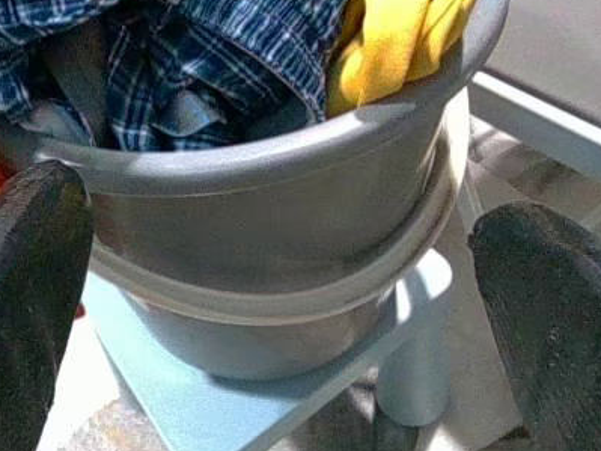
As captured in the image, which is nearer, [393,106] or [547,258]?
[547,258]

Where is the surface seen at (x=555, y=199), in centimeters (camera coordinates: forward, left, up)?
(98.3, -38.7, 4.0)

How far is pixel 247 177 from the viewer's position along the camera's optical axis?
0.805 feet

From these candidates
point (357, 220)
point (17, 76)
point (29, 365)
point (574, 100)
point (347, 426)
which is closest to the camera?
point (29, 365)

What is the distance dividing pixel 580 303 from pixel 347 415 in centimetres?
77.8

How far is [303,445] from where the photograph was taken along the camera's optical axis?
0.795 m

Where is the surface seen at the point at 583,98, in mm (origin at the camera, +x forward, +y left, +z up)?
(519, -228, 103)

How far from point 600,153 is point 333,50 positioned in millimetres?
326

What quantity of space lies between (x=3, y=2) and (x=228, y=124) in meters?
0.107

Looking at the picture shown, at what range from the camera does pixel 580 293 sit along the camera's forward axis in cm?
7.8

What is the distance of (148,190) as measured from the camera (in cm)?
24.5

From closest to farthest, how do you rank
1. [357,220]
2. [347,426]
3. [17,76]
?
[17,76] < [357,220] < [347,426]

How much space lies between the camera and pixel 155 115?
0.272 metres

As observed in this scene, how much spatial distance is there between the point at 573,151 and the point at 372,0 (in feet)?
1.108

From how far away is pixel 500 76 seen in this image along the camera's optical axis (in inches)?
21.70

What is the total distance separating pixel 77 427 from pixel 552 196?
0.785 meters

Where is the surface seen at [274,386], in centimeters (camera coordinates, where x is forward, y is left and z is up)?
(52.3, 2.3, -13.7)

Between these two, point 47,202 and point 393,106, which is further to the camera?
point 393,106

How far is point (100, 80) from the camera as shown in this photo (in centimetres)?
27.0

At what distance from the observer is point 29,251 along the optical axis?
0.239 ft

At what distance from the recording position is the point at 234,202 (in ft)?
0.852

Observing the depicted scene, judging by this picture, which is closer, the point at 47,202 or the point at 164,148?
the point at 47,202

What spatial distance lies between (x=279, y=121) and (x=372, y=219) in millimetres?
81
